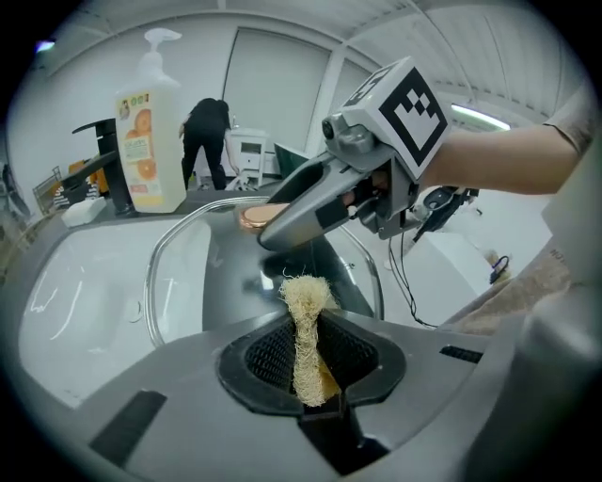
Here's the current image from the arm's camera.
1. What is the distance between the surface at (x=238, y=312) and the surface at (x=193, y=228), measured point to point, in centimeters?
The distance is about 15.4 centimeters.
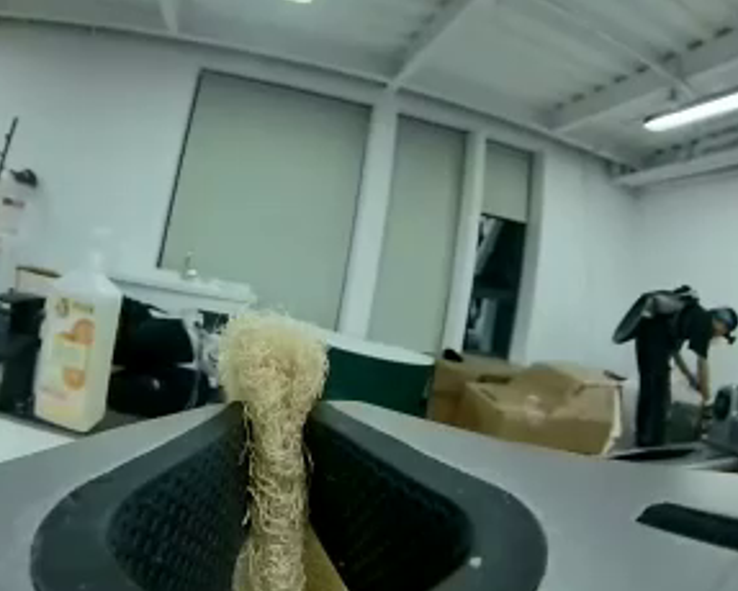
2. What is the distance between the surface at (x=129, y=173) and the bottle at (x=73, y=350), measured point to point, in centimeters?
The distance is about 274.4 centimeters.
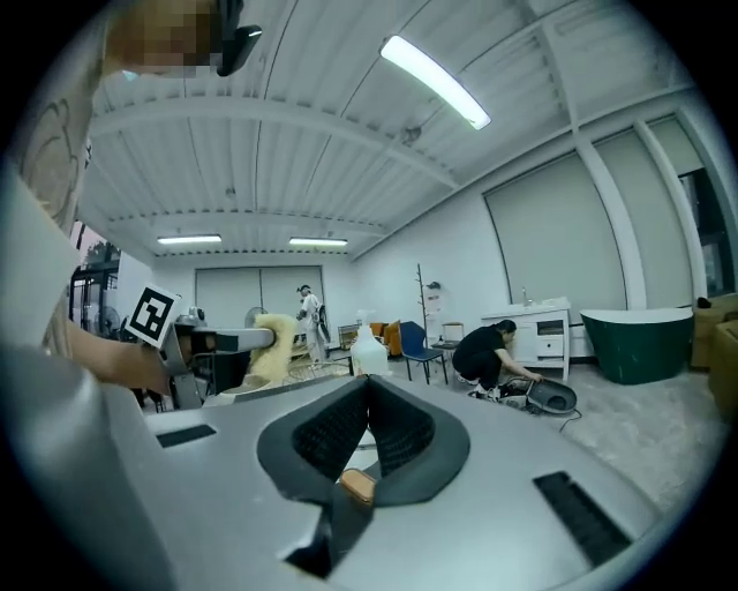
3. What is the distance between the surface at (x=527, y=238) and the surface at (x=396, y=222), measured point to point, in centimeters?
The distance is about 247.1 centimeters.
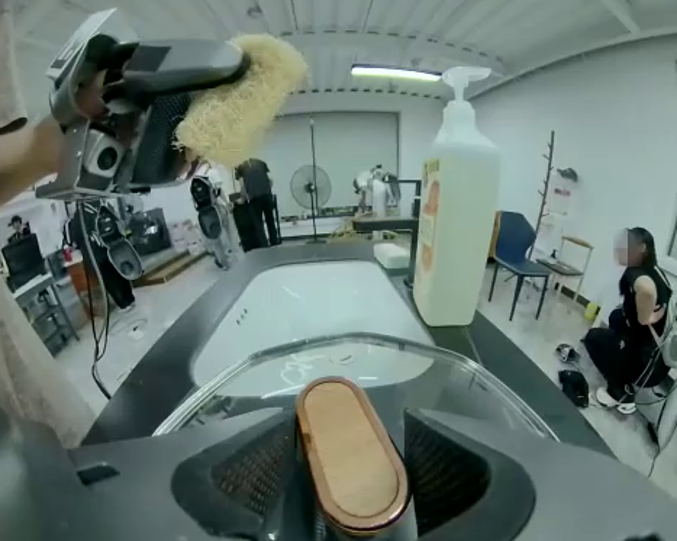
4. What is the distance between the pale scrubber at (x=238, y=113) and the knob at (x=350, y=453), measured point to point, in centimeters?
The distance is about 18.5 centimeters.
